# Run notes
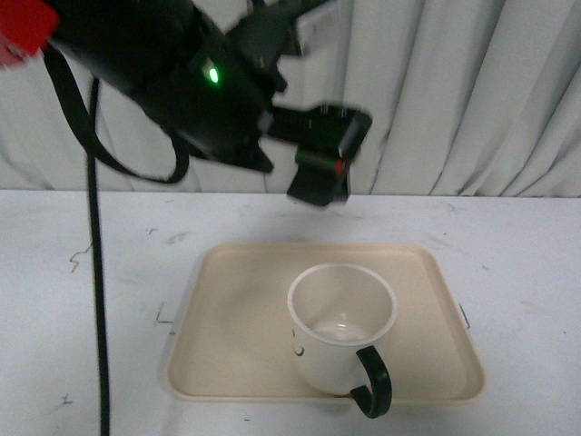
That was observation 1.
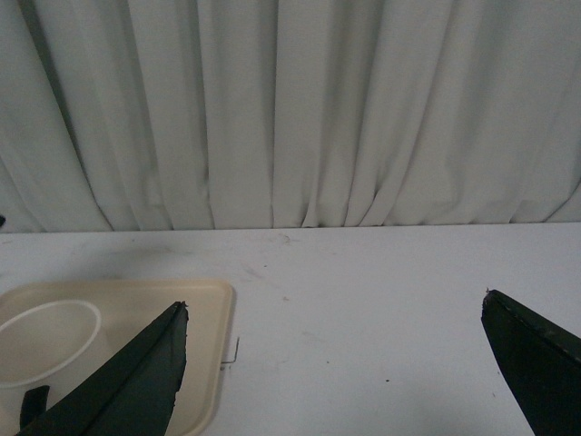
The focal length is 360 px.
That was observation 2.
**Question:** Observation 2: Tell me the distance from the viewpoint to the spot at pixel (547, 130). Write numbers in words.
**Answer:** five hundred thirteen millimetres

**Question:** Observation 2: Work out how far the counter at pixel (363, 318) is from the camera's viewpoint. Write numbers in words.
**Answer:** four hundred forty-two millimetres

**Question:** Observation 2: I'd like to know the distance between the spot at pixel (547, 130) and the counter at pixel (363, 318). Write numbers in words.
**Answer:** three hundred eighty-one millimetres

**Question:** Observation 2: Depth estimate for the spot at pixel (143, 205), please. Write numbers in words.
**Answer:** five hundred sixty-six millimetres

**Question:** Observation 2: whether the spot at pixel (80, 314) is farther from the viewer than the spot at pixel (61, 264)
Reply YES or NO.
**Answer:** NO

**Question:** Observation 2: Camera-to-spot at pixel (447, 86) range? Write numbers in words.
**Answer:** four hundred seventy-eight millimetres

